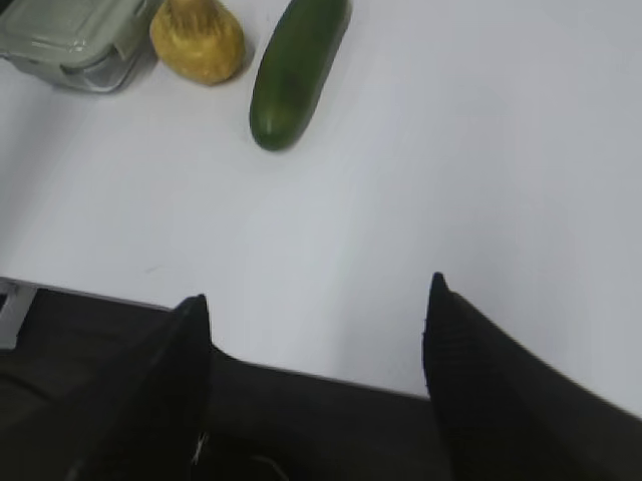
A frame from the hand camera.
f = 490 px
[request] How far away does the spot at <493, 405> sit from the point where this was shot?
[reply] 8.2 cm
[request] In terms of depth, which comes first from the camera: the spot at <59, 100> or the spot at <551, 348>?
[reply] the spot at <551, 348>
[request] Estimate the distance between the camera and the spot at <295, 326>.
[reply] 32.3 cm
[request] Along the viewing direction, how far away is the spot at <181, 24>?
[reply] 35.9 cm
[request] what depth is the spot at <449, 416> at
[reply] 10.4 cm
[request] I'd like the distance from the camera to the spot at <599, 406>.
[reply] 7.4 cm
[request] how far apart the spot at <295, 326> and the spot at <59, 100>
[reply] 28.1 cm
